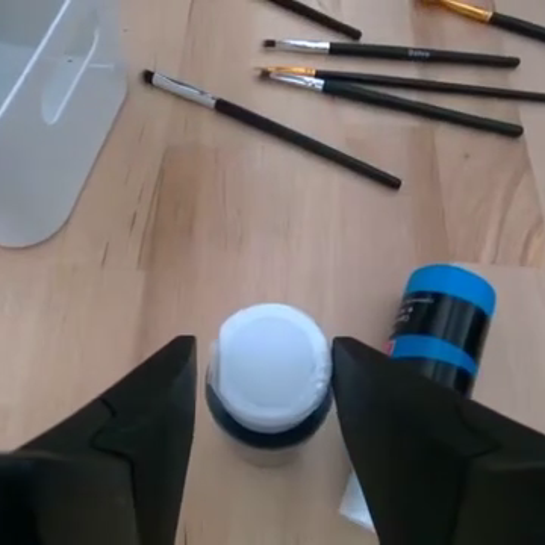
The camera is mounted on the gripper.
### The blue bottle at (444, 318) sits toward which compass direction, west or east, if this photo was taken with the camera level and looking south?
West

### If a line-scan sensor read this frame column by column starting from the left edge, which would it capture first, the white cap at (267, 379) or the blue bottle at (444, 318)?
The white cap

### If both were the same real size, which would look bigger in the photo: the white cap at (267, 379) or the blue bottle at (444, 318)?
The white cap

